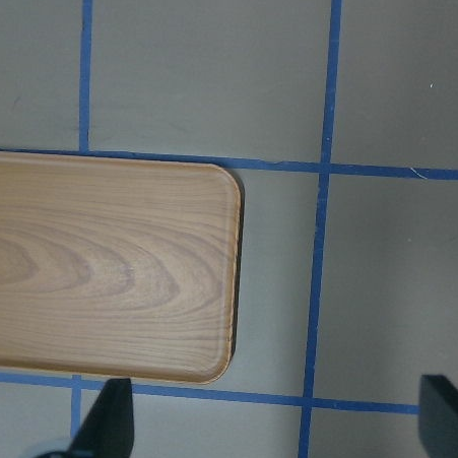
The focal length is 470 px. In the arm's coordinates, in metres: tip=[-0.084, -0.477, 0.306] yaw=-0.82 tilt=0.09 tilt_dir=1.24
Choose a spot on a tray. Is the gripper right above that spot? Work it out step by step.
Tray: pixel (87, 263)
Spot straight below the gripper: (265, 265)
Gap right in the image ≈ -0.183 m
Gap up in the image ≈ 0.006 m
Image right, in the arm's axes = (cos(yaw), sin(yaw)) = (cos(-0.82), sin(-0.82)) = (0.682, -0.731)
Image up, in the arm's axes = (-sin(yaw), cos(yaw)) = (0.731, 0.682)
Move = gap right · image right + gap up · image up = -0.183 · (0.682, -0.731) + 0.006 · (0.731, 0.682) = (-0.120, 0.138) m
New position = tip + move = (-0.084, -0.477) + (-0.120, 0.138) = (-0.204, -0.339) m
Distance to move = √((-0.120)² + 0.138²) = 0.183 m
Lined up (within 0.02 m)? 0.183 ≥ 0.02, so no
